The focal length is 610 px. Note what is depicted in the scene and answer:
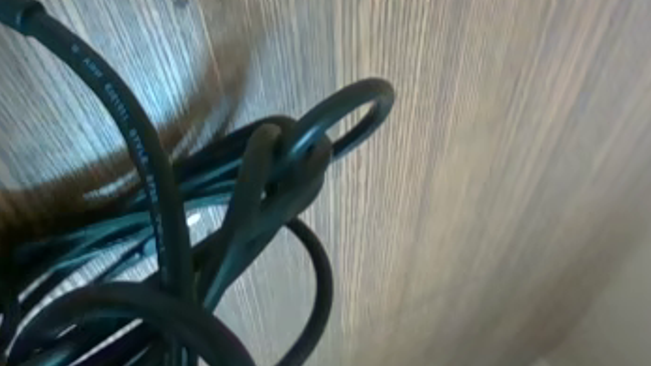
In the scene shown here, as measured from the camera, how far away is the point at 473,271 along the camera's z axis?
0.505 m

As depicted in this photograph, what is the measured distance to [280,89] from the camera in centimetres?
22.7

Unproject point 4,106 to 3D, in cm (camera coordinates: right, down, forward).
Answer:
(-9.4, -2.3, 16.8)

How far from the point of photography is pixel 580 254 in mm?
635

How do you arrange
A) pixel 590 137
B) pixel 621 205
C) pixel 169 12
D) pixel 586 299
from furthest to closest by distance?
pixel 586 299, pixel 621 205, pixel 590 137, pixel 169 12

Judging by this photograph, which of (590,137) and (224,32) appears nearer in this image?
(224,32)

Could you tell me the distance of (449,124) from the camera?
1.031 ft

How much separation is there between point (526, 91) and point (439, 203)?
8.3 cm

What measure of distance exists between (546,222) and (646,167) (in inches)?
3.98

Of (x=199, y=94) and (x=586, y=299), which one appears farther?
(x=586, y=299)

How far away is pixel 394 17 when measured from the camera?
23.4 centimetres

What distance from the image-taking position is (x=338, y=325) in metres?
0.444

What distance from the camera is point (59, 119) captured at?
182mm

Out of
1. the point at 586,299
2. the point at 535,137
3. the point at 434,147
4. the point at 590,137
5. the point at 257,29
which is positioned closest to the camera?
the point at 257,29

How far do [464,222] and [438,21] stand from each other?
19.9 cm

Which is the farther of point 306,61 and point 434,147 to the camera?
point 434,147

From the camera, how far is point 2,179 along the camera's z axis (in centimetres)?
18.7

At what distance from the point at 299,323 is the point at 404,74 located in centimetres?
20.5

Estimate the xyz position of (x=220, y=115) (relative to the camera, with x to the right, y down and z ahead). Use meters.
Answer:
(-0.039, -0.025, 0.219)

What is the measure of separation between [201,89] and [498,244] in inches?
13.41

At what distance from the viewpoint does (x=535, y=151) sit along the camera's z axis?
394mm

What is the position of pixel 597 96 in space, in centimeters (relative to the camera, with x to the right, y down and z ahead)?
(15.9, -5.1, 38.2)

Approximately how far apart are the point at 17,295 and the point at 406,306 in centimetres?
33.7
